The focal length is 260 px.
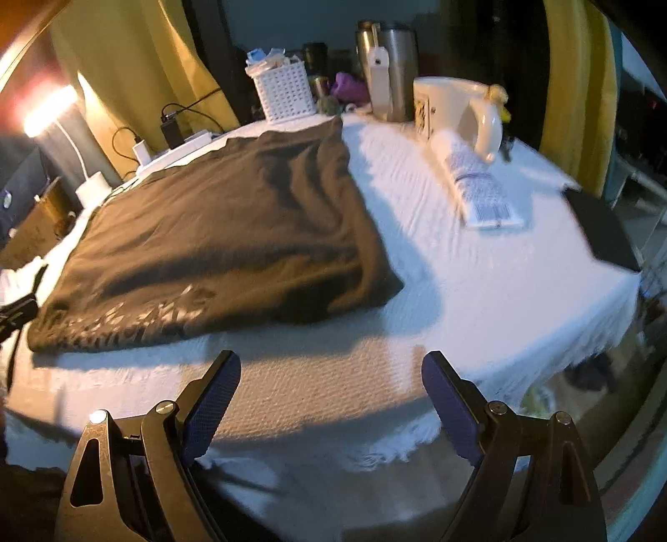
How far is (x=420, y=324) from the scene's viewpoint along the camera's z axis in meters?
0.131

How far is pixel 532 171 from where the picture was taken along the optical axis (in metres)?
0.202

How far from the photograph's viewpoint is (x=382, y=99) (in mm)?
277

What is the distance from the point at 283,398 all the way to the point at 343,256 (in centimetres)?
8.9

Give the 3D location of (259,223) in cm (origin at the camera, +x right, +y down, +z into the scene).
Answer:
(-5.3, -4.6, 18.1)

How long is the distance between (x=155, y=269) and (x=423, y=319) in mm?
211

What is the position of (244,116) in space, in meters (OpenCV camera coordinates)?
(-0.194, -0.380, 0.460)

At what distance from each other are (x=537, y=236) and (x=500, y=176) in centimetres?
8.9

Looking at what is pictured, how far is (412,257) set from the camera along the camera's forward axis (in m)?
0.159

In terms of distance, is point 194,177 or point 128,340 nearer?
point 128,340

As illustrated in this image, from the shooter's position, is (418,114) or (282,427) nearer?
(282,427)

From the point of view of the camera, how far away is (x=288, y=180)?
23.9 cm

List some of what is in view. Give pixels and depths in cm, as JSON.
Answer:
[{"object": "tube", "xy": [479, 187], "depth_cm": 16.7}]

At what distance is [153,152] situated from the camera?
443mm

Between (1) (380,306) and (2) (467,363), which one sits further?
(1) (380,306)

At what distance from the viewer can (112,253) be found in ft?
0.757

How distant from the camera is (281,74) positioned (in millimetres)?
336

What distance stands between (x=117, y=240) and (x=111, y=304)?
0.401ft
